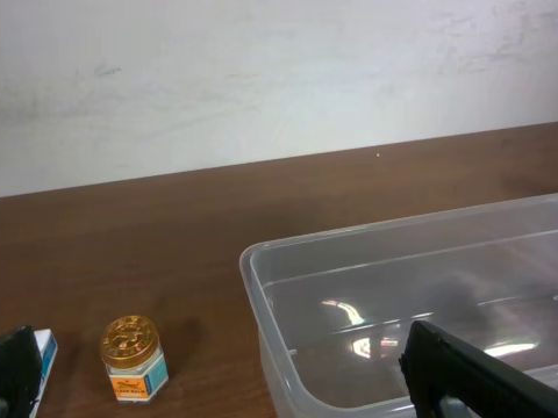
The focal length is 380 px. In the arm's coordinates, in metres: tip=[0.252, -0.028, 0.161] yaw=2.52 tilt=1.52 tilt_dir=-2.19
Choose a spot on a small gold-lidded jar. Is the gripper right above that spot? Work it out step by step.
Small gold-lidded jar: at (133, 354)
Going straight down, the gripper lands: below the image
Error right in the image ≈ -0.068 m
Error up in the image ≈ 0.102 m
Image right, in the arm's axes = (cos(yaw), sin(yaw)) = (cos(2.52), sin(2.52)) = (-0.813, 0.582)
Image up, in the arm's axes = (-sin(yaw), cos(yaw)) = (-0.582, -0.813)
Move = error right × image right + error up × image up = -0.068 × (-0.813, 0.582) + 0.102 × (-0.582, -0.813) = (-0.004, -0.123) m
Target = tip + move = (0.252, -0.028) + (-0.004, -0.123) = (0.248, -0.151) m
Distance to move = √((-0.004)² + (-0.123)²) = 0.123 m
Lined up (within 0.02 m)? 0.123 ≥ 0.02, so no
